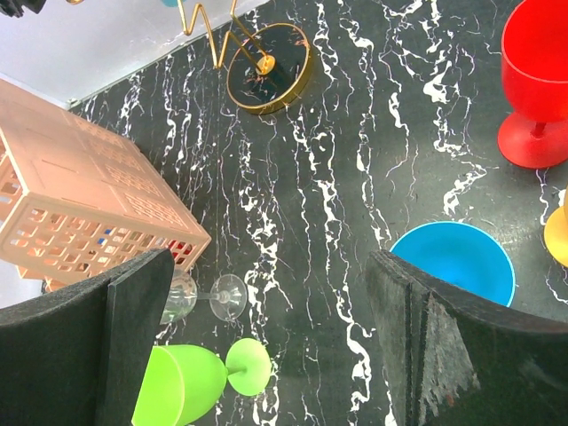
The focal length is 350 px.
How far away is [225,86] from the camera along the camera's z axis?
63.2 cm

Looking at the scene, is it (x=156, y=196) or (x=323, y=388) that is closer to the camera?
(x=323, y=388)

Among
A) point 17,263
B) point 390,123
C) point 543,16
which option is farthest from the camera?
point 390,123

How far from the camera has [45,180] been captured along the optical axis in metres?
0.372

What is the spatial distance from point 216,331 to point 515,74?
0.470 metres

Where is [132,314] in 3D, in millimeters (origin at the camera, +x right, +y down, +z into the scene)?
(-49, 32, 112)

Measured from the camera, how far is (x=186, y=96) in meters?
0.680

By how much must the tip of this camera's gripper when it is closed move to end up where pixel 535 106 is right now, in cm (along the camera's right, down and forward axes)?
(20.3, -10.2, 11.8)

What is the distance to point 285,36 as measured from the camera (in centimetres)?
56.3

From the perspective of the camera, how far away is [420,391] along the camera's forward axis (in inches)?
3.73

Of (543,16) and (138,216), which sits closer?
(543,16)

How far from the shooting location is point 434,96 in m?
0.439

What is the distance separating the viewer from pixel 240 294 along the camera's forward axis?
513 mm

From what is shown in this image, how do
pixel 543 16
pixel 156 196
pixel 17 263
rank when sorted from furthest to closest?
pixel 156 196
pixel 17 263
pixel 543 16

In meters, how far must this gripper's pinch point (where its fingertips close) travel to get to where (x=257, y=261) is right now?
0.368

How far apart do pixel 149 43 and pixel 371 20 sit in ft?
1.609

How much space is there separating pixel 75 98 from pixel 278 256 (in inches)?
29.74

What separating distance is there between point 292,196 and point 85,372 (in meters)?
0.434

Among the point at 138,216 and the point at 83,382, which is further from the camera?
the point at 138,216

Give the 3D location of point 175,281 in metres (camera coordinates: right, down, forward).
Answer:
(-0.127, 0.076, 0.403)

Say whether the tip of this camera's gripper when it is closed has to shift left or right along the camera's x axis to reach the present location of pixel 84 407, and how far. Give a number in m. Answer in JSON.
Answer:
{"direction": "left", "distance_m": 0.041}

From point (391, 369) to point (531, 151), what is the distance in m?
0.359

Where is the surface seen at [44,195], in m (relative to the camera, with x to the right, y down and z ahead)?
(-0.241, -0.021, 0.347)

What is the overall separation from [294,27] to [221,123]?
0.197 meters

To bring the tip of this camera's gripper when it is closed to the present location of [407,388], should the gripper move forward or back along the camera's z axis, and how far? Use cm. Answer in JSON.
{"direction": "back", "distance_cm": 4.5}

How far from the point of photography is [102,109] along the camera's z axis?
32.42 inches

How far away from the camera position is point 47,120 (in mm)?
516
